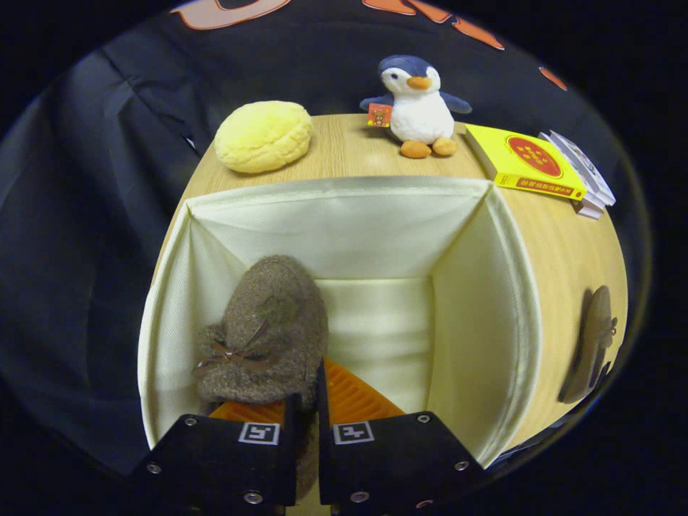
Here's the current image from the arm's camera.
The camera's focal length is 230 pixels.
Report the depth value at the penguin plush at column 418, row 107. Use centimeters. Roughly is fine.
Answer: Roughly 29 centimeters.
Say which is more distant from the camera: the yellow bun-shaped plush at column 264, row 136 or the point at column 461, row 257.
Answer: The yellow bun-shaped plush at column 264, row 136.
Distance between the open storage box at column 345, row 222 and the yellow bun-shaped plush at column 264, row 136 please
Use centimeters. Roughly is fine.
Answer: Roughly 24 centimeters.
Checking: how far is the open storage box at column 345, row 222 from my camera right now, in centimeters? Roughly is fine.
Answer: Roughly 16 centimeters.
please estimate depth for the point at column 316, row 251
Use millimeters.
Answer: Roughly 194 millimeters.
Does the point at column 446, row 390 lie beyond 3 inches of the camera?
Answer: Yes.
